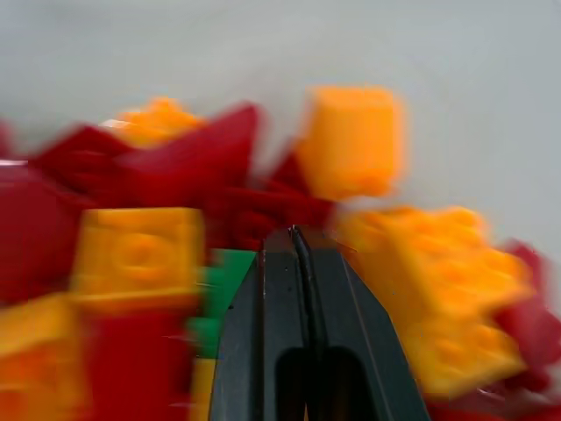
Which is closest to the camera between point (x=17, y=406) and point (x=345, y=173)?
1: point (x=17, y=406)
2: point (x=345, y=173)
Answer: 1
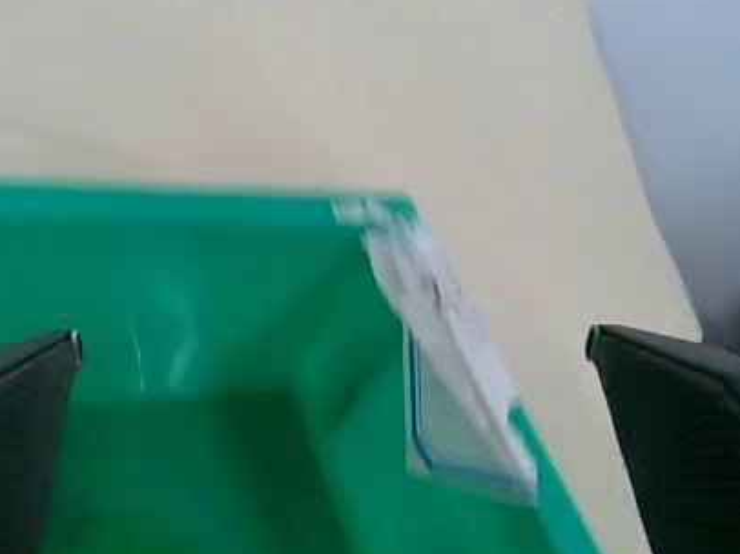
Which is closest to the camera between point (x=684, y=410) and point (x=310, y=423)?
1: point (x=684, y=410)
2: point (x=310, y=423)
Answer: 1
